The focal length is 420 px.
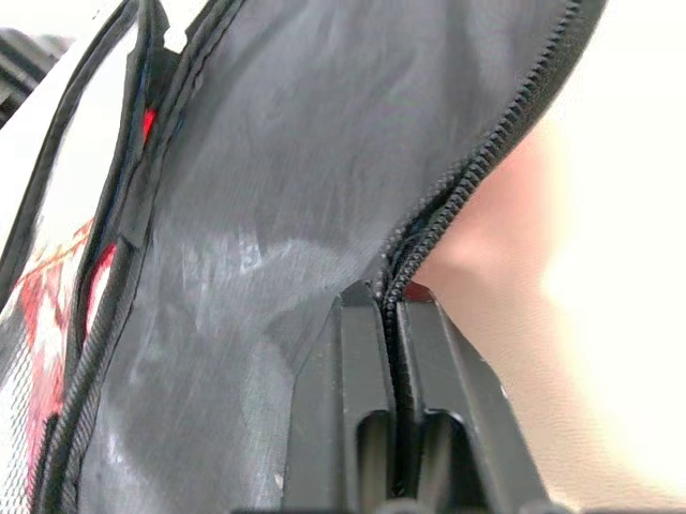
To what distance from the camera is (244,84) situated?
17.7 cm

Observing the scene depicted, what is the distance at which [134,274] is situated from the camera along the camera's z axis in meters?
0.157

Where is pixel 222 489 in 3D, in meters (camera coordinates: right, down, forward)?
(-0.028, 0.057, 0.103)

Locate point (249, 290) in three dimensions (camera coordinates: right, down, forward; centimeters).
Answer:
(-2.6, 1.0, 12.4)

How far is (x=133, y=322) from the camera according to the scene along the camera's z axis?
14.6 centimetres

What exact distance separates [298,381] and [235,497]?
5.5 centimetres

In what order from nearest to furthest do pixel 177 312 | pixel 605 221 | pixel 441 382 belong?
pixel 441 382 < pixel 605 221 < pixel 177 312

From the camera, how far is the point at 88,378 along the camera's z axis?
13.9 centimetres

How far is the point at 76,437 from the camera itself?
0.132m

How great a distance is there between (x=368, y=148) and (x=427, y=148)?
0.063 feet

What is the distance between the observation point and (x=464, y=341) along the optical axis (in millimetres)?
70

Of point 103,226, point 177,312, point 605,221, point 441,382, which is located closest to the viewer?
point 441,382

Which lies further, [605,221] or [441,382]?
[605,221]

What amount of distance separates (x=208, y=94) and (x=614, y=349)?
7.18 inches

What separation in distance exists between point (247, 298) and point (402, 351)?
0.065 m

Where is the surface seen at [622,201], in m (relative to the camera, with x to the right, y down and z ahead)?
(0.067, -0.013, 0.099)

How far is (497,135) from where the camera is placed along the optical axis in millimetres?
87

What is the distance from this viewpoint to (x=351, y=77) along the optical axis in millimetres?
140

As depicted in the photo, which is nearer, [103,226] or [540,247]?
[540,247]

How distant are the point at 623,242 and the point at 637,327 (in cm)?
2.0

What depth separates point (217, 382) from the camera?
0.384 ft

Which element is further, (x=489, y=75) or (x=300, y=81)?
(x=300, y=81)
